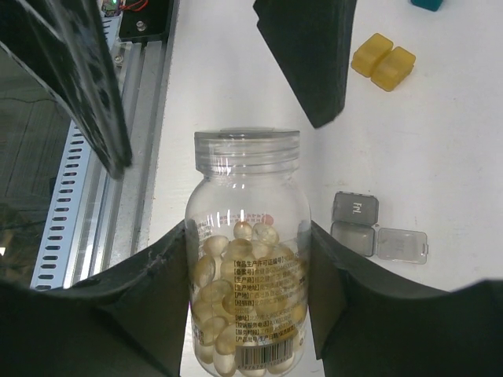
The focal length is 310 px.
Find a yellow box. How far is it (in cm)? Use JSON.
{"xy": [372, 51], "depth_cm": 33.3}
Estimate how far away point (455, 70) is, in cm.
33.8
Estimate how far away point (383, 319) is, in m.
0.058
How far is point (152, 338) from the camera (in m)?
0.082
